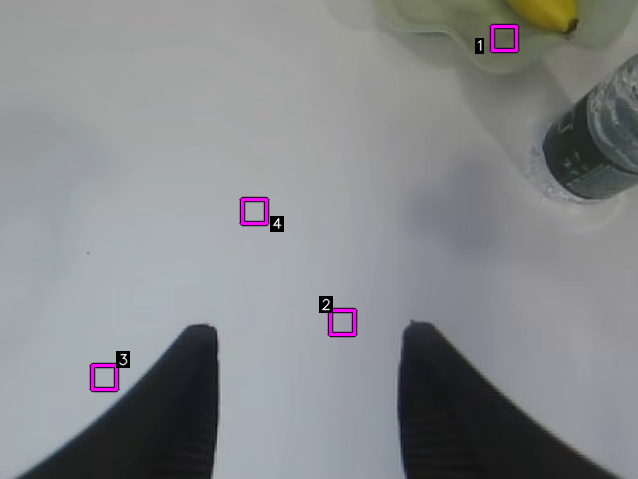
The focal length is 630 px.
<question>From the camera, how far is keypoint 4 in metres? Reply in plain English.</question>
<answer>0.402 meters or so.</answer>
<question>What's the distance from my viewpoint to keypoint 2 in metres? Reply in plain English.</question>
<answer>0.394 meters from the camera.</answer>
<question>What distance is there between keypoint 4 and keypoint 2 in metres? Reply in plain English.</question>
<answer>That's roughly 0.090 meters.</answer>
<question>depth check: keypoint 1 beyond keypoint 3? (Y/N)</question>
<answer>Y.</answer>
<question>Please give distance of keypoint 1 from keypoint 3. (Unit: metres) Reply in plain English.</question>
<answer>Straight line: 0.345 meters.</answer>
